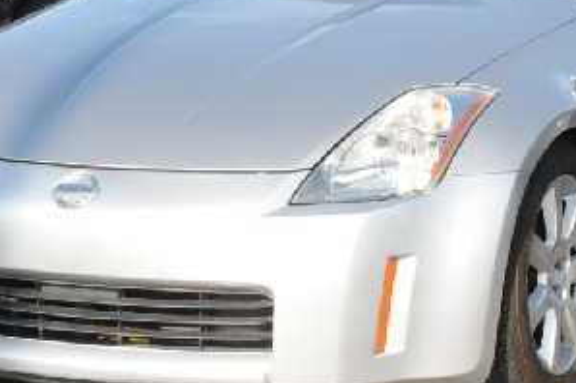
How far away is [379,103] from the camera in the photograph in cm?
573

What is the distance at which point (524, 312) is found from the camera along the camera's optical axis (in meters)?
5.77

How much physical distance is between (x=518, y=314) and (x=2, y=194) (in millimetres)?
1258

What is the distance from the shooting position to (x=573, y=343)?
6.07 m

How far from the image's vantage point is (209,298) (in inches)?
217

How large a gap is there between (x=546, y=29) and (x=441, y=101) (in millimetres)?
593

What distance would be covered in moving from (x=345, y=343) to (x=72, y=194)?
0.73 metres

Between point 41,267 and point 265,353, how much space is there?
556mm

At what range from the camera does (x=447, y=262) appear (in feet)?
18.1

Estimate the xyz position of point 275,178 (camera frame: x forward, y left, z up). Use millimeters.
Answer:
(5527, 29, 29)

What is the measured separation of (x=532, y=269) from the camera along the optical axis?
19.3ft

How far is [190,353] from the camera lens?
18.2 feet

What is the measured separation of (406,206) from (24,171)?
0.92 meters

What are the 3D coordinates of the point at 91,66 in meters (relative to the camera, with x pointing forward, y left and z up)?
(6.09, 0.50, 0.32)

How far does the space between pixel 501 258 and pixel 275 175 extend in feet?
1.84

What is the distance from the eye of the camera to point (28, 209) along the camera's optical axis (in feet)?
18.3

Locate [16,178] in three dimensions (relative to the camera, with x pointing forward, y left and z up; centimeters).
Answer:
(568, 64, 3)

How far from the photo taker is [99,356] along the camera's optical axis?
18.3 feet
